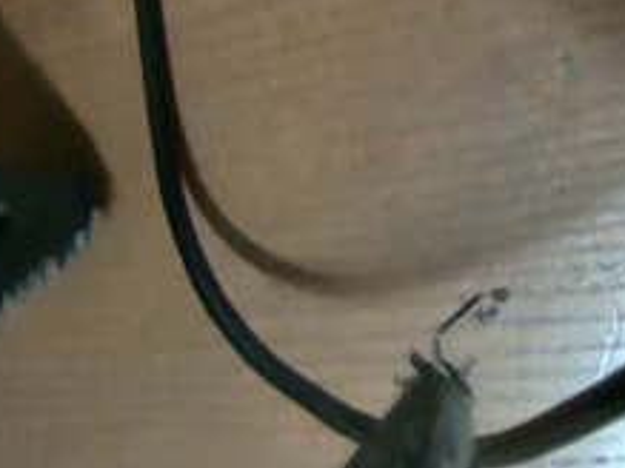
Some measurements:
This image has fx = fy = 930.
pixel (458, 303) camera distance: 17.8 centimeters
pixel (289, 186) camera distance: 19.3 centimeters
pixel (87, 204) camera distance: 21.6 centimeters
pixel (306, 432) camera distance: 20.5 centimeters
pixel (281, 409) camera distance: 20.7 centimeters
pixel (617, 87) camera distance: 15.1 centimeters
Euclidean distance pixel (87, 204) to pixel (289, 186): 4.9 centimeters
